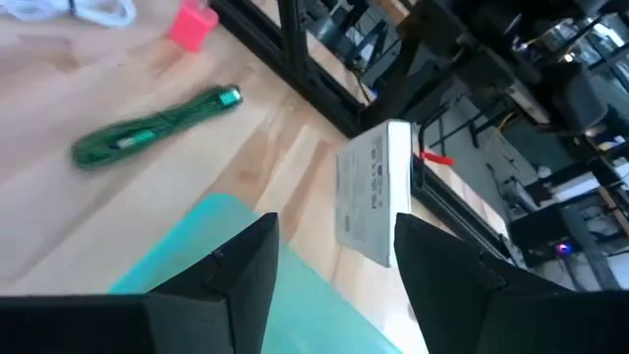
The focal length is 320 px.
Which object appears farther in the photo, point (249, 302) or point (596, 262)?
point (596, 262)

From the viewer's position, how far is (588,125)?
0.653 ft

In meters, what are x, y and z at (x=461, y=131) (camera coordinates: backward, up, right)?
(-3.964, 0.542, 1.842)

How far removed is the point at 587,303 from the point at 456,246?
0.125 ft

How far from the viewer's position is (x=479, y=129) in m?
4.311

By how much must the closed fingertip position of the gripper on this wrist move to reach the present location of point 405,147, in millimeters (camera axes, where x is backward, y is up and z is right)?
(-79, 35, 44)

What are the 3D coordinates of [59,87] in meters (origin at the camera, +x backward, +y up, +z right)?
(-0.231, 0.064, -0.185)

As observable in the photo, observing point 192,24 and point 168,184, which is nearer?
point 168,184

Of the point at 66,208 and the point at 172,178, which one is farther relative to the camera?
the point at 172,178

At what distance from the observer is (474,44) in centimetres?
19.5

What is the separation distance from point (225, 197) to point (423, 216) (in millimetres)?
359

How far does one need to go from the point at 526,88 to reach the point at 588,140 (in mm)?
4321

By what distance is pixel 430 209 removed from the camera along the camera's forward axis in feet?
1.622

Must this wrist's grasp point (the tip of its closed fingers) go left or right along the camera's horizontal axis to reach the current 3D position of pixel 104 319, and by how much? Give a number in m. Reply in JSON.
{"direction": "left", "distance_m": 0.033}

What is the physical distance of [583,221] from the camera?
10.162 feet

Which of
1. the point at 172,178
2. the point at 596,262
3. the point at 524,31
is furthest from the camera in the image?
the point at 596,262

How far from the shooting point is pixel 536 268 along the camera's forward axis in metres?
2.968

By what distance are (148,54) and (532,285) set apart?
34.0 cm

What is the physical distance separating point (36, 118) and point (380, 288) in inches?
12.73

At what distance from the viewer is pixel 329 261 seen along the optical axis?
0.309m

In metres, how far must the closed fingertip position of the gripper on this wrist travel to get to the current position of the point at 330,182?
0.268

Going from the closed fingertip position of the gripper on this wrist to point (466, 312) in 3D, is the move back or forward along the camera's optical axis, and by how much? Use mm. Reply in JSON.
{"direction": "back", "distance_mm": 41}

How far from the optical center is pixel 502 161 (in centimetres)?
418.2

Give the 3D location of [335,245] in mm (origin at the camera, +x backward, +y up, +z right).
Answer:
(-326, -71, 23)

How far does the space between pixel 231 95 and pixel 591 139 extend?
14.643 ft

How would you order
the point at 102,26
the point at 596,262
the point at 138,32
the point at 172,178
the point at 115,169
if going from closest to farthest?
the point at 115,169
the point at 172,178
the point at 102,26
the point at 138,32
the point at 596,262

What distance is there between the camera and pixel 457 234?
1.670ft
